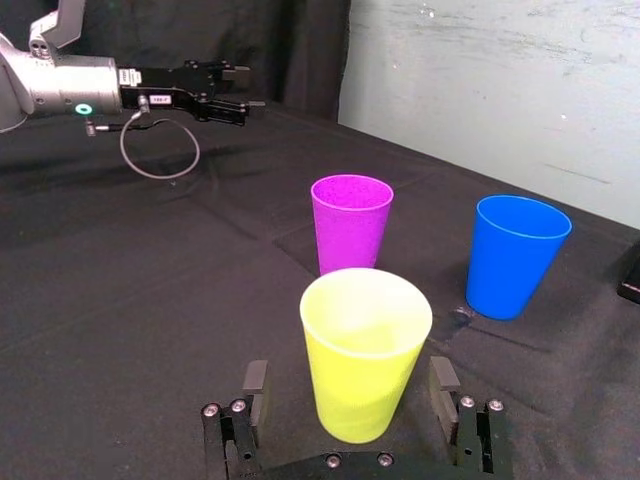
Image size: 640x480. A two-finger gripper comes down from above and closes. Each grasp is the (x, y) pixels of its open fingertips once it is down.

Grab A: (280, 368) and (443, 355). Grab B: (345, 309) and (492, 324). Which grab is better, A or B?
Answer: A

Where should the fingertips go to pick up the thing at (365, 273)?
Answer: [[281, 336], [443, 360]]

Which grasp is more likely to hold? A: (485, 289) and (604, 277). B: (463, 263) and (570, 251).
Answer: B

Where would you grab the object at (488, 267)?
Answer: [[454, 233], [572, 268]]

